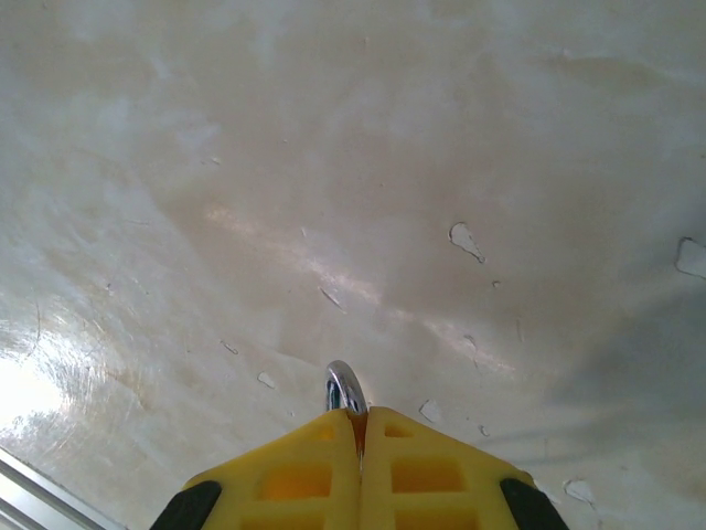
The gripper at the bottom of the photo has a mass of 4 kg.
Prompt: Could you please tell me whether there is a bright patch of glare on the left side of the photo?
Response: Yes, there is a bright patch of glare on the left side.

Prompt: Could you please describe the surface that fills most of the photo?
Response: It is a shiny, mottled beige and grey surface with scratches and chipped patches.

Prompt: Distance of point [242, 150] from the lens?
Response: I'd say 12.2 cm.

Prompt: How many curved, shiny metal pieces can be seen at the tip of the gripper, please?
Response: There is one curved, shiny metal piece at the tip of the gripper.

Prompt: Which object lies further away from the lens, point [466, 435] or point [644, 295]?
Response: Point [466, 435] is deeper.

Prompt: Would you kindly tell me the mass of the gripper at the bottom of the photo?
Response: The gripper has a mass of 4 kg.

